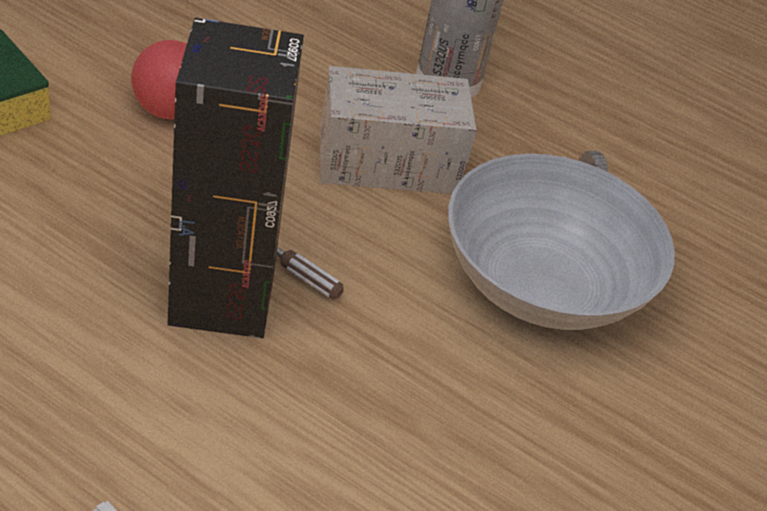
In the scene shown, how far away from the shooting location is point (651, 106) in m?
1.121

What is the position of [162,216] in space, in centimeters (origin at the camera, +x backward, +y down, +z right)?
(-91.2, -3.1, -17.4)

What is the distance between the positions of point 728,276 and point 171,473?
492 mm

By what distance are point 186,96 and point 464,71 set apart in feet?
1.379

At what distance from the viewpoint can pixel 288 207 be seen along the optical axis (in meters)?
0.941

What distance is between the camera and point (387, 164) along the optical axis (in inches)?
37.65

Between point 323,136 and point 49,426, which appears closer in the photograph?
point 49,426

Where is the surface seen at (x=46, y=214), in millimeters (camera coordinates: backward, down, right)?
(-895, -32, -260)

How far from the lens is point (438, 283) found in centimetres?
90.6

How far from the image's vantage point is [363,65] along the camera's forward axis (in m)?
1.097

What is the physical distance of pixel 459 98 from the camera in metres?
0.960

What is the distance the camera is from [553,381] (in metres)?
0.853

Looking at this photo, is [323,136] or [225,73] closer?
[225,73]

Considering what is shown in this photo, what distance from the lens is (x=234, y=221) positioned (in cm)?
75.8

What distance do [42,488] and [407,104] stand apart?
417mm

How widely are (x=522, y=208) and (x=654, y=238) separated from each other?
11.1 cm

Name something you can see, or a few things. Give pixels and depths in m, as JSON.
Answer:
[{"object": "screwdriver", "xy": [311, 274], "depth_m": 0.873}]

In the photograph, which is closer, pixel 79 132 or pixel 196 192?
pixel 196 192
